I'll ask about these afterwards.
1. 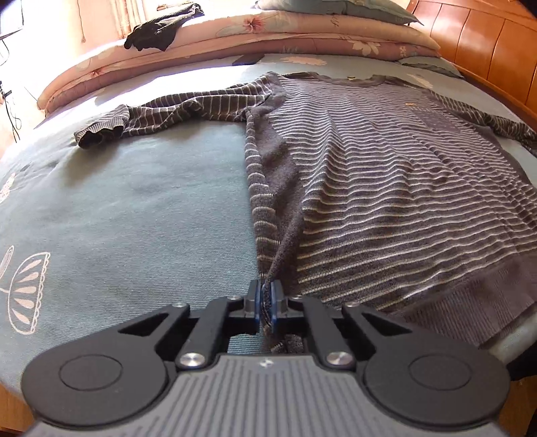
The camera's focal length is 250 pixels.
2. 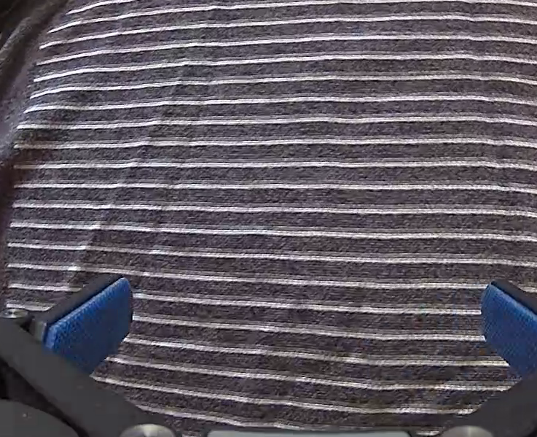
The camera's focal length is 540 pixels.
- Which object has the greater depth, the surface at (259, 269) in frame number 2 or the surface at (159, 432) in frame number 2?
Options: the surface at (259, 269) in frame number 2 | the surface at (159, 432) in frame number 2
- the surface at (259, 269) in frame number 2
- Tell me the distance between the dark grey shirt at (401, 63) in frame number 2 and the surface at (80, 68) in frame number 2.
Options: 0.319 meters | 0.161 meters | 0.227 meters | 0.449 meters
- 0.161 meters
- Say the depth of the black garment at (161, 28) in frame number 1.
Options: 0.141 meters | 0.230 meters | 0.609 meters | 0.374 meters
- 0.609 meters
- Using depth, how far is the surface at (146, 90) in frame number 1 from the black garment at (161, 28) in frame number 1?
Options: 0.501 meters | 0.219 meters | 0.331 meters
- 0.331 meters
